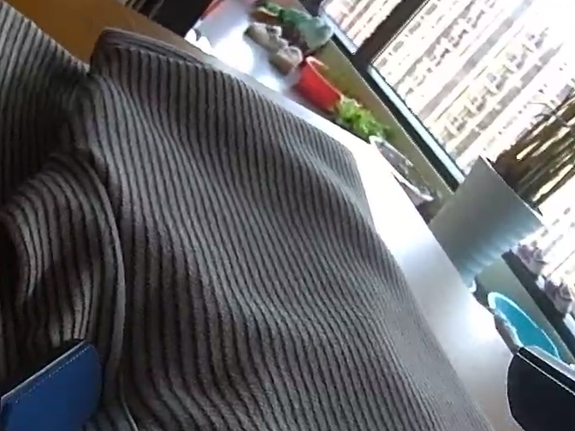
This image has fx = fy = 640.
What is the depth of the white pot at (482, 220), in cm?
211.1
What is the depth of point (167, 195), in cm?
19.3
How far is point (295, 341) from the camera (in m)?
0.185
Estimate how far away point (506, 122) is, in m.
2.614
